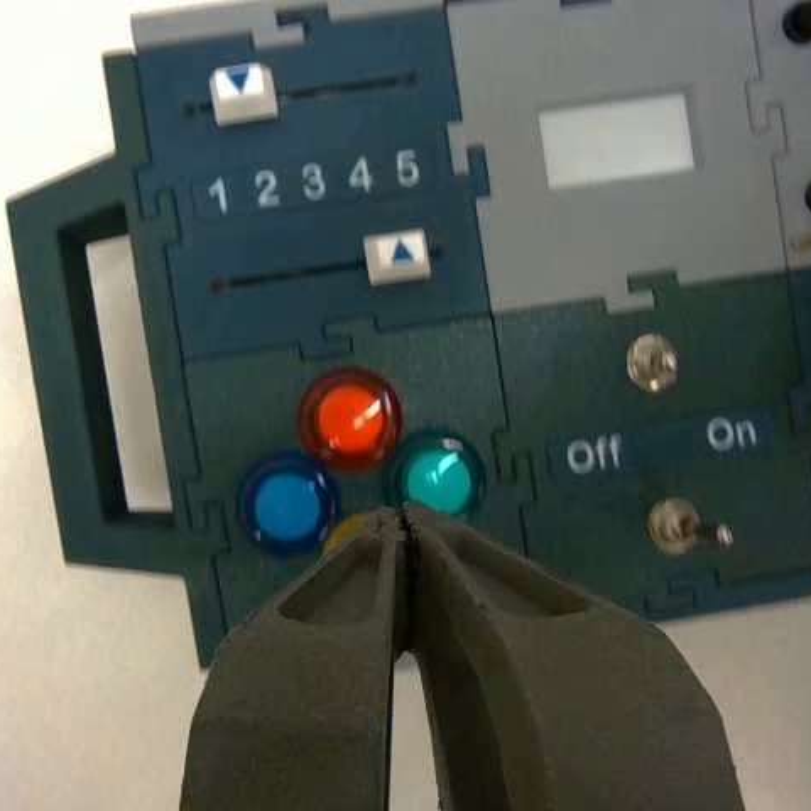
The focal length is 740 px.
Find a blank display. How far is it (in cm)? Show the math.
Position in the image: (619, 139)
Endpoints: (543, 151), (689, 130)
Size in pixels = √((689 - 543)² + (151 - 130)²) = 148 px
Physical size ≈ 4.9 cm
Depth = focal length · physical size / size in pixels = 740 · 4.9 / 148 = 24.5 cm
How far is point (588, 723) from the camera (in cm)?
7.0
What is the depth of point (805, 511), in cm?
24.0
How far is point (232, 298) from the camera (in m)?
0.230
